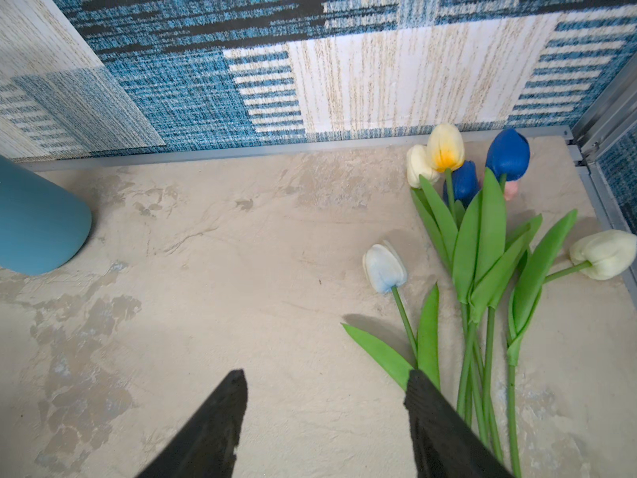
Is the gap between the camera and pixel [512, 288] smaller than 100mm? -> no
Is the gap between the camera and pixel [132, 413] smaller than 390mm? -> yes
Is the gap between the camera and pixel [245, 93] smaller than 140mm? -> no
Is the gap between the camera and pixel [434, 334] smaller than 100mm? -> no
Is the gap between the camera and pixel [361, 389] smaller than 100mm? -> no
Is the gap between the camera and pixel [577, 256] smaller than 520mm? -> yes
